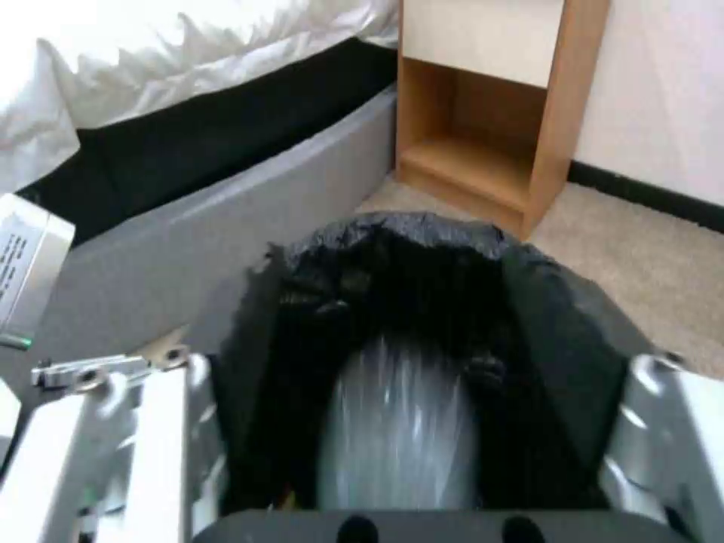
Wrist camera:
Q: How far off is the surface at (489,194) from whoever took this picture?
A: Approx. 35.8 inches.
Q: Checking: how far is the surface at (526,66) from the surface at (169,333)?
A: Approx. 32.4 inches.
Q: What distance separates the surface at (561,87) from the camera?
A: Approx. 30.8 inches.
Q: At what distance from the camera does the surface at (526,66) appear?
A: Approx. 29.6 inches.
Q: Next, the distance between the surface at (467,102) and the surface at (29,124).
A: Approx. 42.1 inches.
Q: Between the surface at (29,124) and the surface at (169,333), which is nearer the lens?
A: The surface at (29,124).
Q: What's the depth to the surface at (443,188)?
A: Approx. 39.5 inches.
